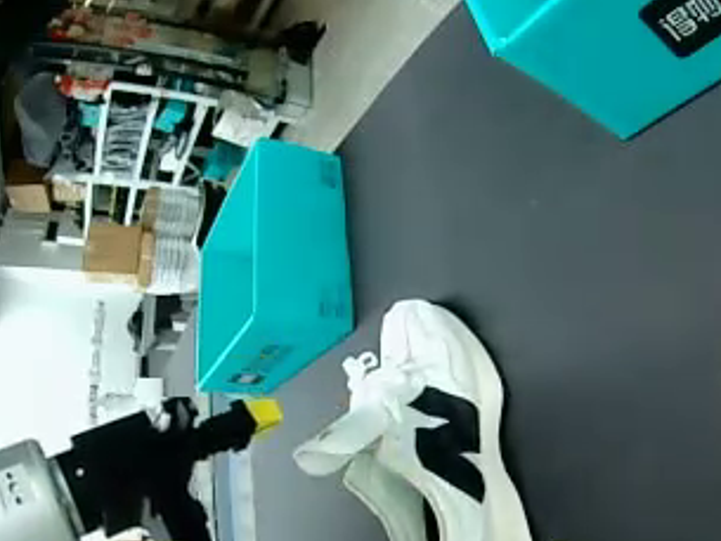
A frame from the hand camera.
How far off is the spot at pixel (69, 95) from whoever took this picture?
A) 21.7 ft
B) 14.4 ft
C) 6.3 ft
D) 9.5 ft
D) 9.5 ft
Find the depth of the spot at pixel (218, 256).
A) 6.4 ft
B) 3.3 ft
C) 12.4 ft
B) 3.3 ft
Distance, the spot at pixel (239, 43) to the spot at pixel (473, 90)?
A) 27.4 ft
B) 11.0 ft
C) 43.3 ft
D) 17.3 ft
B) 11.0 ft
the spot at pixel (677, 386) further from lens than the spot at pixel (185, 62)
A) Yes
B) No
B) No
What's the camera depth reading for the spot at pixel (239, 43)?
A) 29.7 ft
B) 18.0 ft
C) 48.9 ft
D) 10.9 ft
D) 10.9 ft
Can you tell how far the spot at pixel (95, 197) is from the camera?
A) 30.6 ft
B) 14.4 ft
B) 14.4 ft
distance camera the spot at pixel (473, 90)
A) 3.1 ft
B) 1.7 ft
B) 1.7 ft
